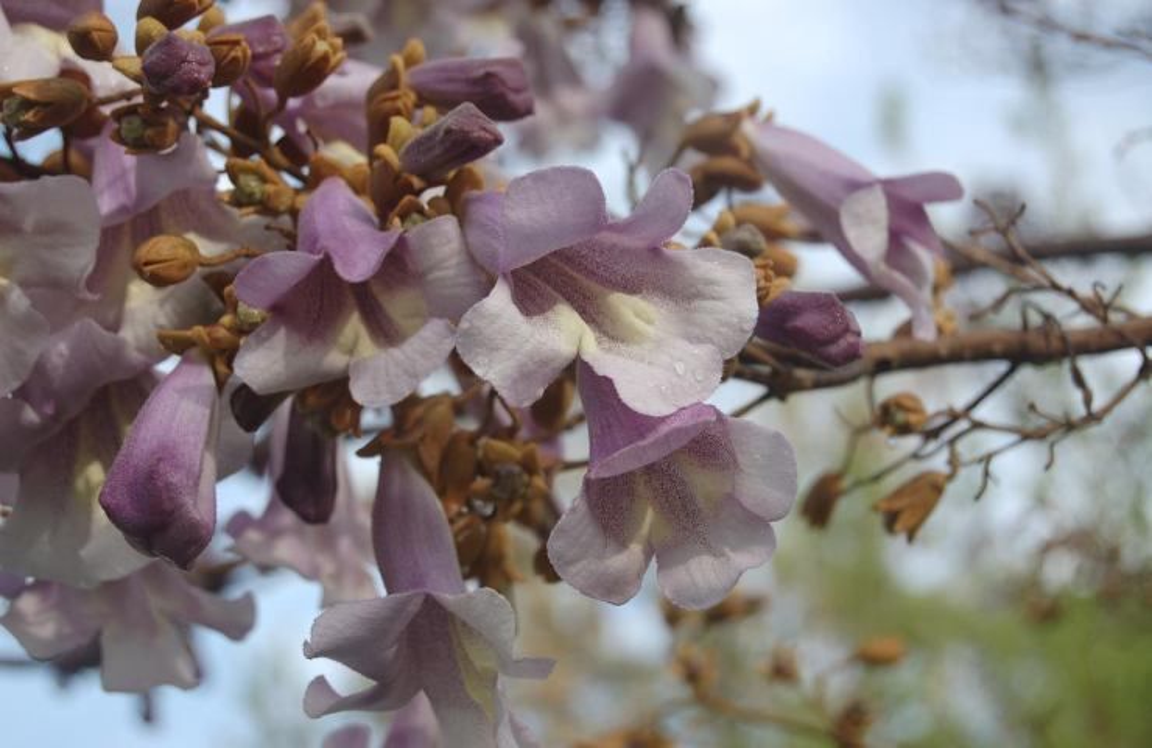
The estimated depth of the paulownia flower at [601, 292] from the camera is 13.2 inches.
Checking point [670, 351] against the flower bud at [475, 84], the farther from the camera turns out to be the flower bud at [475, 84].
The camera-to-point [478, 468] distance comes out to 14.8 inches.
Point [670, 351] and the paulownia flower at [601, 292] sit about 0.8 inches from each other.
